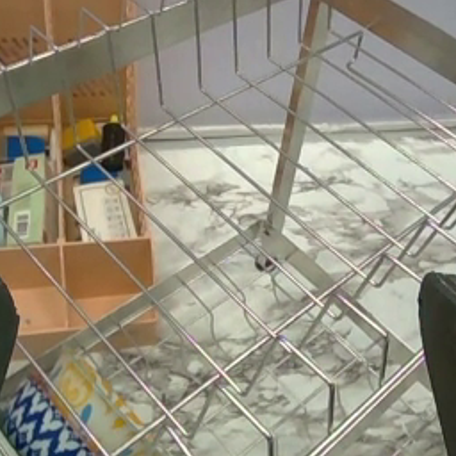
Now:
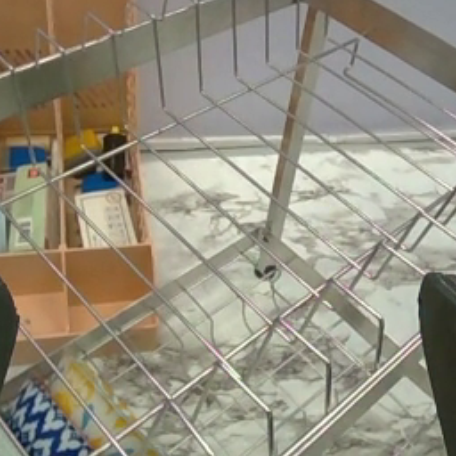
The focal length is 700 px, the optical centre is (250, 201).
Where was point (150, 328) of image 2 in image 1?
[149, 323]
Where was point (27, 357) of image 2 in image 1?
[23, 355]
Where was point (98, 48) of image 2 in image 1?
[94, 44]
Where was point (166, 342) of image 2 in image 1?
[166, 337]
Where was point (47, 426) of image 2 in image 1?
[44, 427]
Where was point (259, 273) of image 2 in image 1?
[259, 266]
